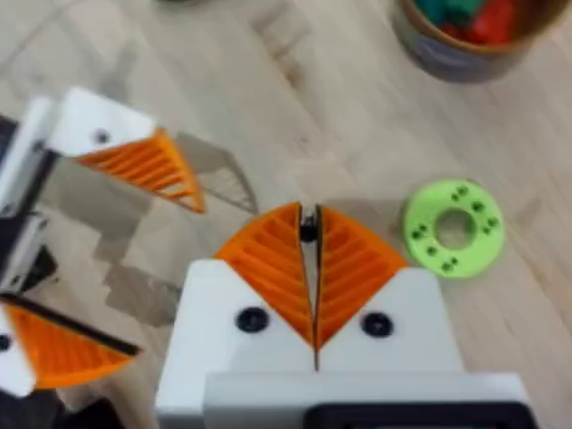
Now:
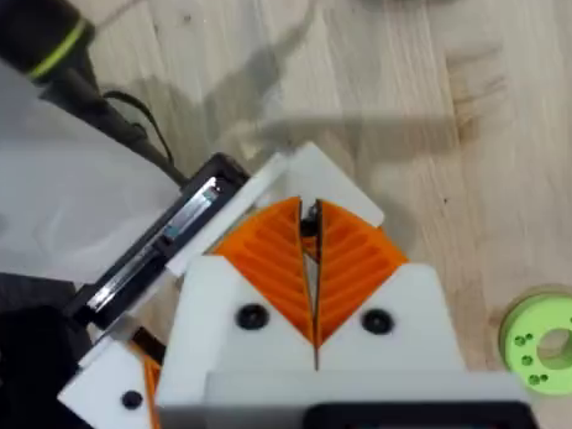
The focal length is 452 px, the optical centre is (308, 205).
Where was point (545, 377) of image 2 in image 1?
[455, 261]
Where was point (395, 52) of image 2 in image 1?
[210, 39]
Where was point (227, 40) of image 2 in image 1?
[75, 83]
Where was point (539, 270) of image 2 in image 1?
[410, 168]
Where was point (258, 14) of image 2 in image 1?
[92, 53]
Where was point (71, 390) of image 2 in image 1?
out of view
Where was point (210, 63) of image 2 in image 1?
hidden
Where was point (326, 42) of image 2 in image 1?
[153, 53]
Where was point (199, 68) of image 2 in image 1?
hidden
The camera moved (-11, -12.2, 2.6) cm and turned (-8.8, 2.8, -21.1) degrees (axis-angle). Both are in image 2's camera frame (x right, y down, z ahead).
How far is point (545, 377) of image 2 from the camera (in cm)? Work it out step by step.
In image 1: (455, 261)
Lens distortion: small
With the camera's turn undone = (455, 261) rotated by (8.8, -2.8, 21.1) degrees = (413, 236)
Shift in y = 236 - 377 = -141 px
Pixels from centre = 236 - 205 = 31 px
Depth = (focal length * move down - pixels from centre * move ahead) / shift = (452 * (-12.2) - 31 * 2.6) / (-141) = (-5514.4 - 80.6) / (-141) = -5595 / (-141) = 39.7 cm
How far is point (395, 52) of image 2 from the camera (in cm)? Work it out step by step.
In image 1: (210, 39)
Lens distortion: small
With the camera's turn undone = (210, 39) rotated by (8.8, -2.8, 21.1) degrees = (264, -77)
Shift in x = 264 - 395 = -131 px
Pixels from centre = 264 - 308 = -44 px
Depth = (focal length * move right - pixels from centre * move ahead) / shift = (452 * (-11) - (-44) * 2.6) / (-131) = (-4972 - (-114.4)) / (-131) = -4857.6 / (-131) = 37.1 cm
